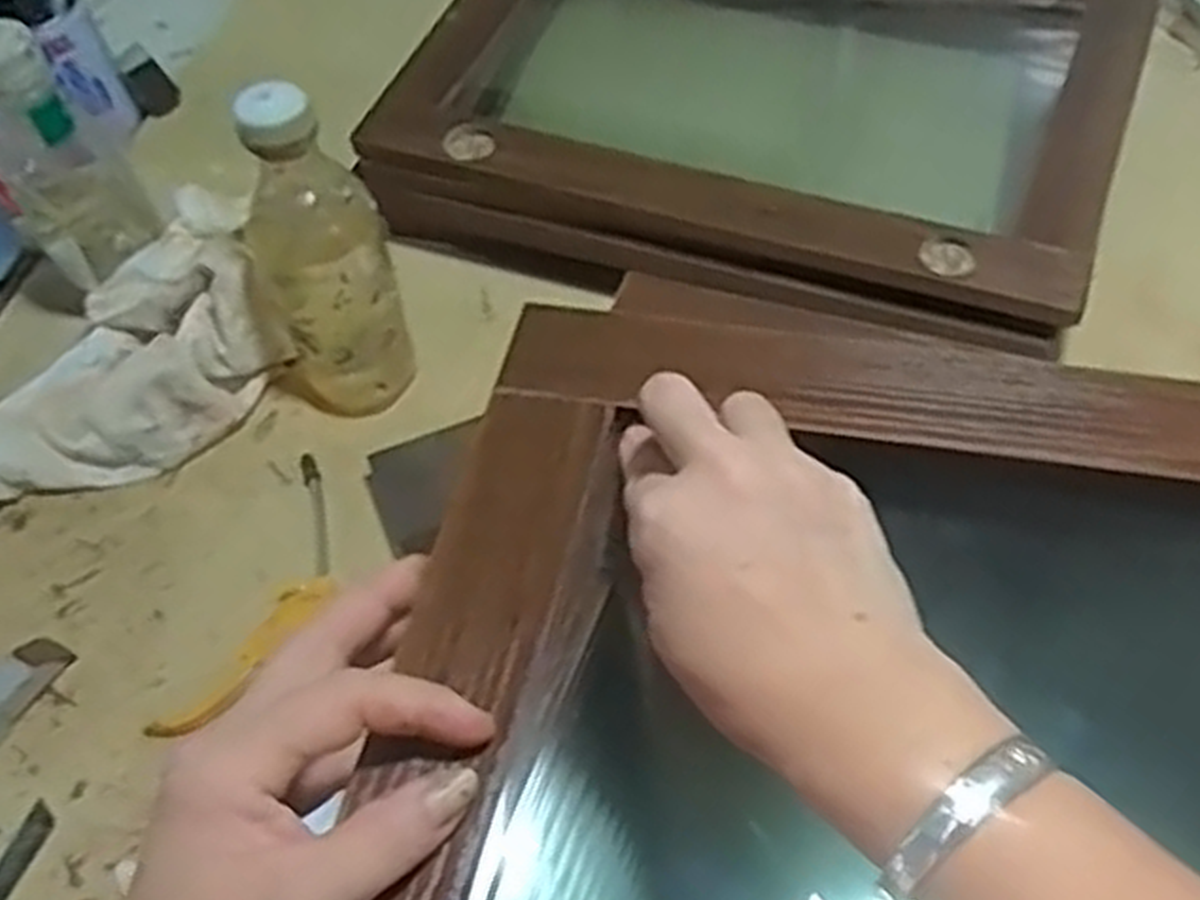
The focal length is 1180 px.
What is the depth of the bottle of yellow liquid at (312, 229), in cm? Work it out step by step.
Edge pixels: (274, 79), (356, 418)
Real size ≈ 20.4 cm
Size in pixels = √((356 - 274)² + (418 - 79)²) = 349 px
Distance from the camera = focal length × real size / size in pixels = 1180 × 20.4 / 349 = 69.0 cm
